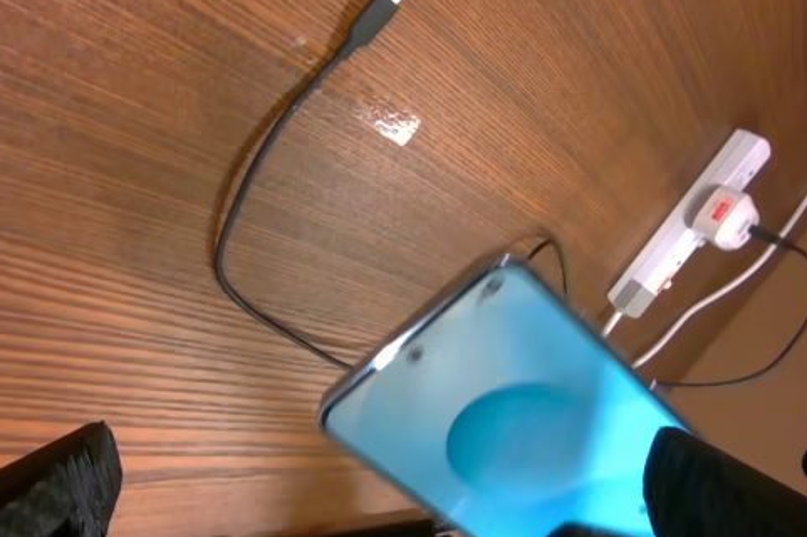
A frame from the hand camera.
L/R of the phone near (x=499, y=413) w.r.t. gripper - right
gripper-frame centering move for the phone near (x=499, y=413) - 1.1 in to the right and 0.9 in down
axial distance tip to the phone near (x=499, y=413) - 1.4 in
